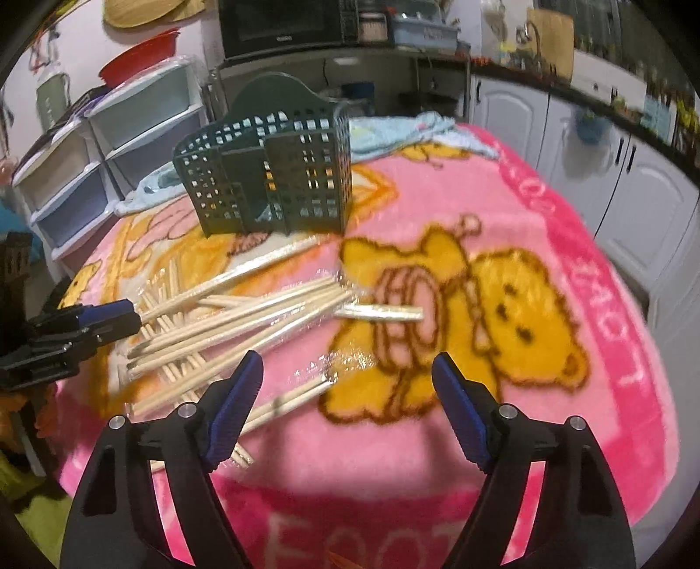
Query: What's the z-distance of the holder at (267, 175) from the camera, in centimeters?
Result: 23.4 centimeters
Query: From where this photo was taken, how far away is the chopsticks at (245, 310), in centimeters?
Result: 19.5 centimeters
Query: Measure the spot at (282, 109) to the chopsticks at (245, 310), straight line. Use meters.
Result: 0.207 meters
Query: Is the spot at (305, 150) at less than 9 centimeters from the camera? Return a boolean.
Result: False
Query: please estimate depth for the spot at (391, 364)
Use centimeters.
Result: 16.8 centimeters
